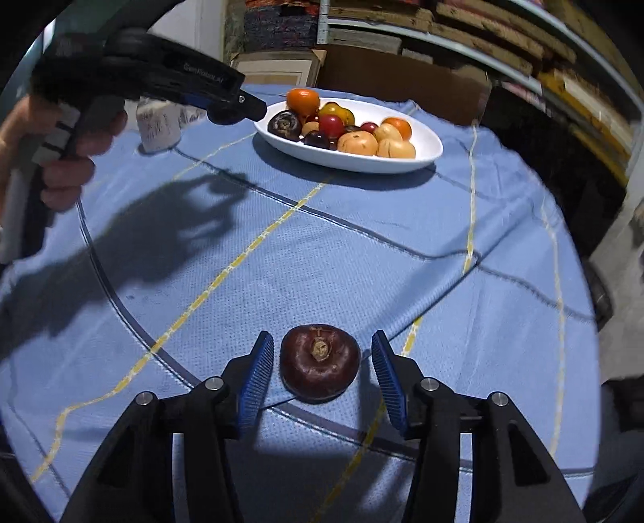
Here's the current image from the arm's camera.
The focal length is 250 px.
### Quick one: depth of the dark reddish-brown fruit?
About 0.109 m.

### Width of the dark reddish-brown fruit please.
About 0.039 m across.

